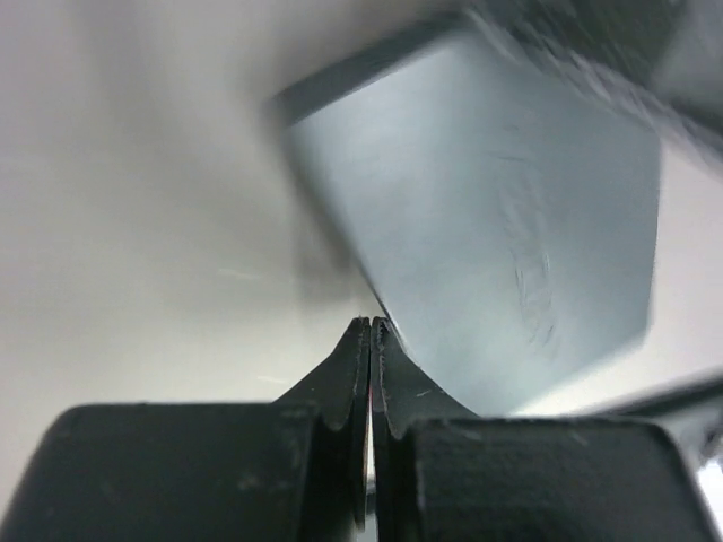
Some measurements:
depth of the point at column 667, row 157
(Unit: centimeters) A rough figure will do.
17
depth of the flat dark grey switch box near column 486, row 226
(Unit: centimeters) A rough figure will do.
16
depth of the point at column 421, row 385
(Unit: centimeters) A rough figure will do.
9
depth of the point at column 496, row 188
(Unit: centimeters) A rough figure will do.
15
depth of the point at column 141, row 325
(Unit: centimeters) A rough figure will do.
14
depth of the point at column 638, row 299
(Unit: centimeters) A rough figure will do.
21
